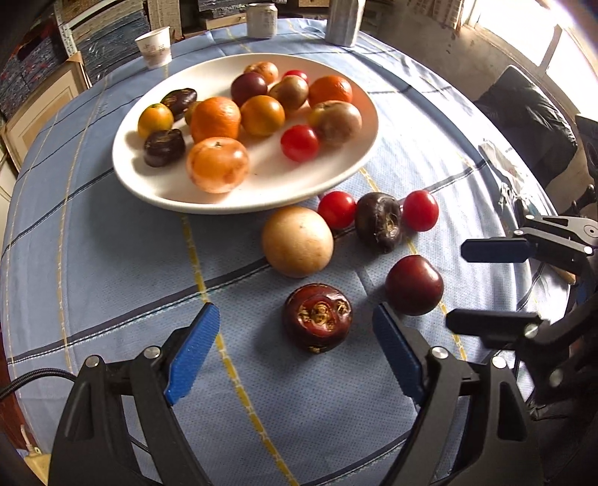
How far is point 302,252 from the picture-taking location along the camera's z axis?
0.428ft

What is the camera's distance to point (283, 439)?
0.109 metres

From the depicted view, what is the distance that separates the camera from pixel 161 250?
0.499 ft

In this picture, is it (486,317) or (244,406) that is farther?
(244,406)

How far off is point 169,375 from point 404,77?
0.484 meters

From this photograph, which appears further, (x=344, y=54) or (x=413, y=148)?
(x=344, y=54)

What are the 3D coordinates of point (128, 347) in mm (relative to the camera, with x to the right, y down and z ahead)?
(-121, 73, 122)

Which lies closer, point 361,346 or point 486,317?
point 486,317

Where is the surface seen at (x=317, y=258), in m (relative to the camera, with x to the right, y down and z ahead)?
(0.013, 0.007, 0.134)

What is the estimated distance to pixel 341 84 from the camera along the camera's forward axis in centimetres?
17.3

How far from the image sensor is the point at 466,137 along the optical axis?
22.3 cm

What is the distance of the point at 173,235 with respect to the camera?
0.157m

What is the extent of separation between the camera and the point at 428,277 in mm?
121

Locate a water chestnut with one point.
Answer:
(318, 318)

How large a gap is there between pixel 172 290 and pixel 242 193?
0.085 meters

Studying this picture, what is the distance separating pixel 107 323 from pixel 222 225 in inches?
4.87

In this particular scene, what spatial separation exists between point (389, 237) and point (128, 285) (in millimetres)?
193

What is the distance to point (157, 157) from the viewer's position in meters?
0.152
